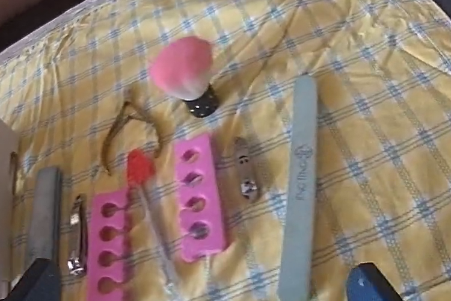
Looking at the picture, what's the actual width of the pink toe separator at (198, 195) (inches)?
1.2 inches
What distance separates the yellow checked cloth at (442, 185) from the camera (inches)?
8.2 inches
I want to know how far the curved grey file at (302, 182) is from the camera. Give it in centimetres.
23.9 centimetres
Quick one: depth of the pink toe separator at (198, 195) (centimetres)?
26.1 centimetres
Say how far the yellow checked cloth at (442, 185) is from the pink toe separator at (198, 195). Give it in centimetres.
17.0 centimetres
